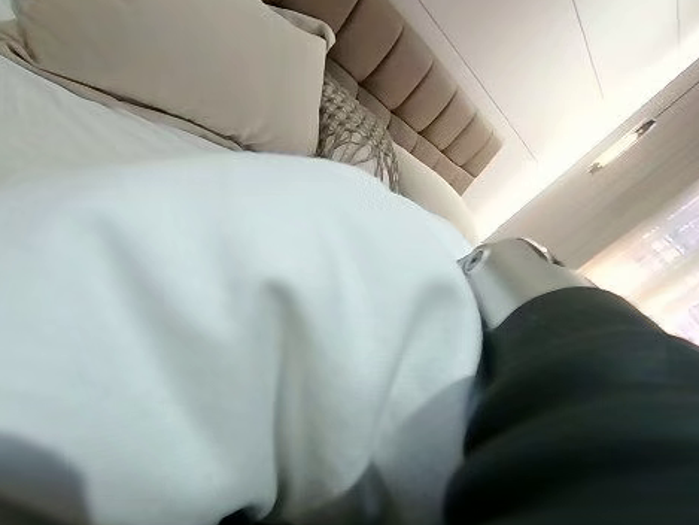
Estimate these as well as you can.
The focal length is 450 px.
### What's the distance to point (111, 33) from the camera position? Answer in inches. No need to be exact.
28

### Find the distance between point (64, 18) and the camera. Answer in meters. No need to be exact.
0.69

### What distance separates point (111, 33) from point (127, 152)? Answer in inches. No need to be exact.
8

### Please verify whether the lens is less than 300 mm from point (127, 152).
no

